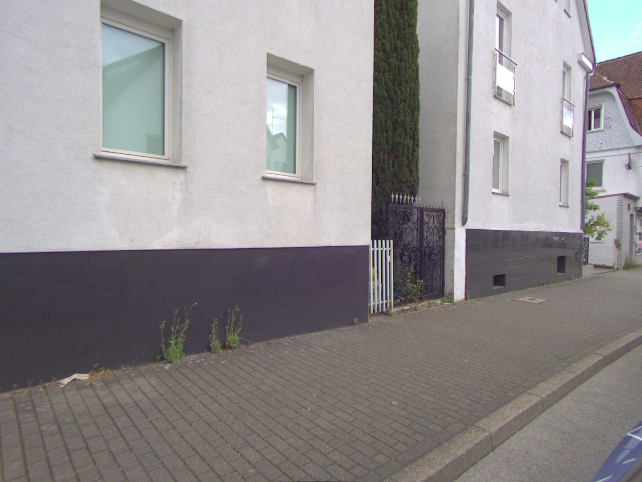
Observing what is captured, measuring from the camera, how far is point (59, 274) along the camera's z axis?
347 cm

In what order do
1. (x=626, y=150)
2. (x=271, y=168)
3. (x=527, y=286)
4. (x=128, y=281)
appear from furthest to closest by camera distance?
(x=626, y=150)
(x=527, y=286)
(x=271, y=168)
(x=128, y=281)

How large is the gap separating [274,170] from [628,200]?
1998 cm

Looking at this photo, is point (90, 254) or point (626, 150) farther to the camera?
point (626, 150)

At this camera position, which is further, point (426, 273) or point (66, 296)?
point (426, 273)

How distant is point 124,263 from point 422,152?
667 centimetres

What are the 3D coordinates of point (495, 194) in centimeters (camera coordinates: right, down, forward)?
(406, -105, 928)

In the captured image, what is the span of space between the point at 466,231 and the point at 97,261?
697cm

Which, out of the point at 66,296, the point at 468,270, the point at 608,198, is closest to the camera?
the point at 66,296

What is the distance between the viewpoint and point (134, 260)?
386 cm

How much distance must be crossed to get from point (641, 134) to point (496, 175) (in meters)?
15.3

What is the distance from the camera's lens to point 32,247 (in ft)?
11.0

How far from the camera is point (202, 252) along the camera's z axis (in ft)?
14.3

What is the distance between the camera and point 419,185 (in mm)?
7680

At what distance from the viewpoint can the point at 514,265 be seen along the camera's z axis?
32.7 feet

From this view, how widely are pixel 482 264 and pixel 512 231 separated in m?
1.69

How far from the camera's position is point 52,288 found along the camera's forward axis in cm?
343

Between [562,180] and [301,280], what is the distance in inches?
420

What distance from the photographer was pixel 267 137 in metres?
4.91

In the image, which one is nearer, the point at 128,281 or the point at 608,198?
the point at 128,281

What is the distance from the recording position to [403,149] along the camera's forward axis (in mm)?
7483

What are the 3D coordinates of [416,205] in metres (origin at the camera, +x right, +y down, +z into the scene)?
(1.82, -0.64, 7.54)

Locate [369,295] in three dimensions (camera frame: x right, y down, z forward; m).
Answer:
(0.78, 0.84, 6.39)
